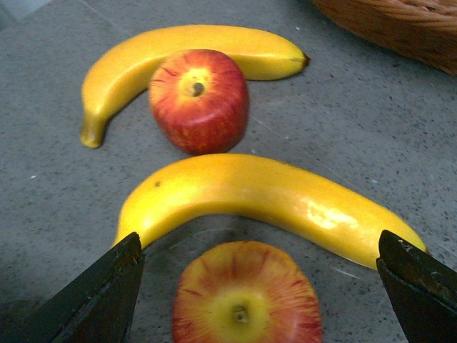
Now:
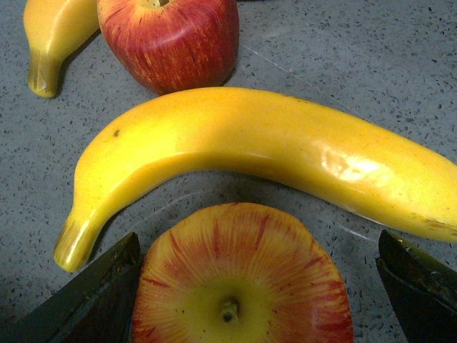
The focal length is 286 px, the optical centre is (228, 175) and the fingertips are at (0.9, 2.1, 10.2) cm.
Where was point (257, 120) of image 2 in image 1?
[262, 181]
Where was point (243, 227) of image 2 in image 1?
[252, 258]
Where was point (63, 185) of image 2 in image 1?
[103, 219]
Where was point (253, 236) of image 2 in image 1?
[258, 264]
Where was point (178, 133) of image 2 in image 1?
[204, 187]
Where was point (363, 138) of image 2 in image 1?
[338, 197]
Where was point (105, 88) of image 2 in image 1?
[139, 142]
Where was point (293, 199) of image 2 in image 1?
[287, 239]
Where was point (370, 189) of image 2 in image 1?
[342, 235]
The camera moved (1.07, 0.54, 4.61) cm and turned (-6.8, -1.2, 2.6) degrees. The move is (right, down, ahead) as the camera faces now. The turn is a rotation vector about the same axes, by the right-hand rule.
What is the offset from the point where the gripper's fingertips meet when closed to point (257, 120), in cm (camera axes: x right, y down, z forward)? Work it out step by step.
In image 1: (262, 181)
Lens distortion: small
With the camera's turn undone = (262, 181) rotated by (6.8, 1.2, -2.6) degrees = (268, 145)
Parallax in y = 145 − 120 = 25 px
Pixels from centre = 145 − 175 = -30 px
Depth = (focal length × move down − pixels from centre × move ahead) / parallax = (286 × 0.54 − (-30) × 4.61) / 25 = (154.44 − (-138.3)) / 25 = 292.74 / 25 = 11.7 cm
Right of the camera = (x − centre x) × depth / focal length = (257 − 228) × 11.7 / 286 = 1.2 cm
Down from the camera = (y − centre y) × depth / focal length = (120 − 175) × 11.7 / 286 = -2.2 cm
Offset = (right, down, depth) − fingertips = (1.2, -2.2, 11.7) − (0.9, 2.1, 10.2) = (0.3, -4.3, 1.5) cm
Is that point where the fingertips would close? no
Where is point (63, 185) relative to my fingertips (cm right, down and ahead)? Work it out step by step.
In image 1: (103, 219)
Lens distortion: small
With the camera's turn undone = (103, 219) rotated by (6.8, 1.2, -2.6) degrees = (113, 190)
Parallax in x = 113 − 63 = 50 px
Pixels from centre = 113 − 228 = -115 px
Depth = (focal length × move right − pixels from centre × move ahead) / parallax = (286 × 1.07 − (-115) × 4.61) / 50 = (306.02 − (-530.15)) / 50 = 836.17 / 50 = 16.7 cm
Right of the camera = (x − centre x) × depth / focal length = (63 − 228) × 16.7 / 286 = -9.6 cm
Down from the camera = (y − centre y) × depth / focal length = (185 − 175) × 16.7 / 286 = 0.6 cm
Offset = (right, down, depth) − fingertips = (-9.6, 0.6, 16.7) − (0.9, 2.1, 10.2) = (-10.5, -1.5, 6.5) cm
Is that point where the fingertips would close? no
